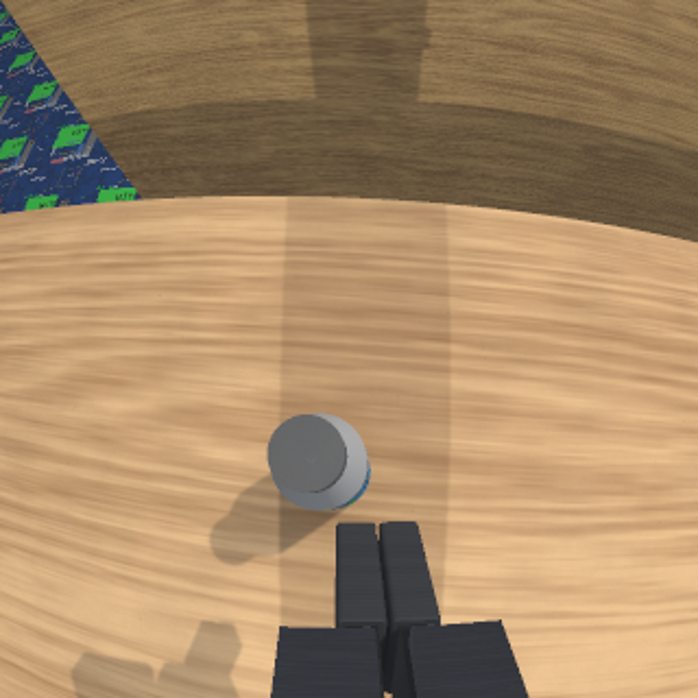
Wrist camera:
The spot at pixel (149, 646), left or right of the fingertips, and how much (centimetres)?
13.5 left

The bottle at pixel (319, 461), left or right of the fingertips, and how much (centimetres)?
1.6 left

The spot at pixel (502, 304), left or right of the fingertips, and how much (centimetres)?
10.4 right

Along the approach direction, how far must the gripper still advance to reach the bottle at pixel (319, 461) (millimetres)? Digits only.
70

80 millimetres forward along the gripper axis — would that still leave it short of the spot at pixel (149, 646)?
yes

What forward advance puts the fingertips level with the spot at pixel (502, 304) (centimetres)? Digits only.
22.2

